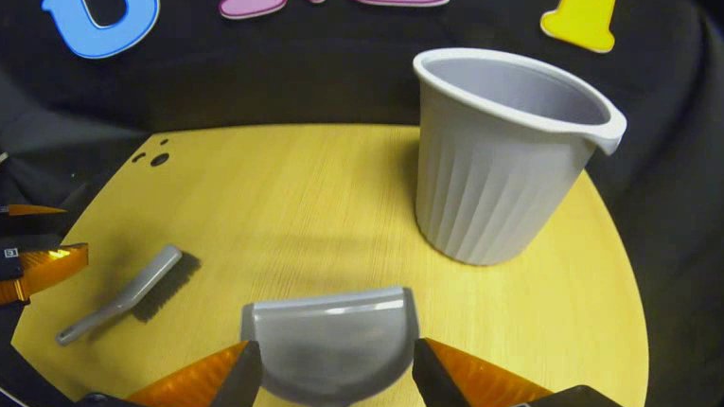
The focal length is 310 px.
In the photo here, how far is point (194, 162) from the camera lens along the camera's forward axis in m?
0.582

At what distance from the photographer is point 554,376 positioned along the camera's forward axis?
251 mm

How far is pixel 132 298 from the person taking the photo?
290 millimetres

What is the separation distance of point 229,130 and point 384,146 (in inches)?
14.93

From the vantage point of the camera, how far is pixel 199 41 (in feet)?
1.309

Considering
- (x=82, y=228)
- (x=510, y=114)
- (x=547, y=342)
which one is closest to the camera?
(x=510, y=114)

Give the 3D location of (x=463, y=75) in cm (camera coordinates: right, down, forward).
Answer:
(12.8, -17.9, 32.8)

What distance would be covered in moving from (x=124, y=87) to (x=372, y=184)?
22.86 inches

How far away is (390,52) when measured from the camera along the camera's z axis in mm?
442

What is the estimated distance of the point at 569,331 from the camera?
0.293 metres

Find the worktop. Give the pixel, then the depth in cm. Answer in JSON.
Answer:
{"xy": [290, 193], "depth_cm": 50.0}

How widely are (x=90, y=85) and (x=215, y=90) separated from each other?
33.2cm

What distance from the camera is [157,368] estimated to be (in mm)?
259

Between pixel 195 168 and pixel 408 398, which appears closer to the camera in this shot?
pixel 408 398

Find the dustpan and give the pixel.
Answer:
(332, 349)

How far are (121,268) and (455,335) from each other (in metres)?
0.522

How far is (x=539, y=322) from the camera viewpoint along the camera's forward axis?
1.014ft

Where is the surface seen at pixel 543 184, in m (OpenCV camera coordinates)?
(0.164, -0.022, 0.237)

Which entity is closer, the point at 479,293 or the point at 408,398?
the point at 408,398
